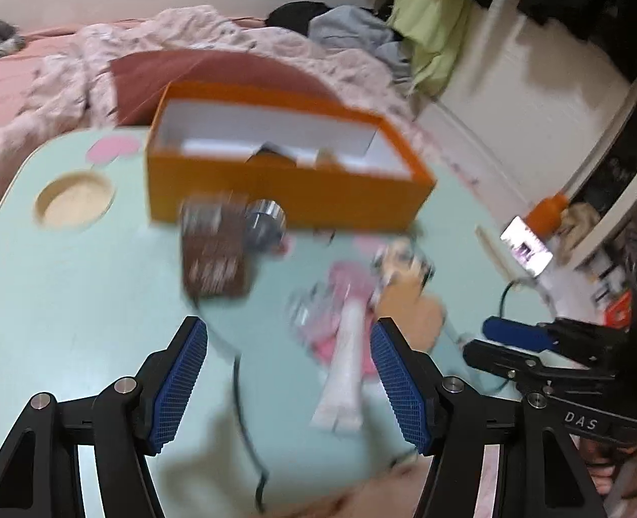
Query: How far away from the viewer does the brown pouch at (215, 258) sit?
Result: 177 millimetres
Query: Which is at less depth: point (202, 238) or point (361, 244)?
Result: point (202, 238)
Query: Is point (147, 57) in excess of 200 millimetres from the lens?
Result: yes
Query: Is point (123, 334) more remote from the camera than point (462, 408)?
Result: yes
Query: Which is at a greater distance from the camera, point (270, 79) or point (114, 379)?
Result: point (270, 79)
Query: Quick check: how far is the brown pouch at (215, 258) from point (202, 238)?
Result: 14 millimetres
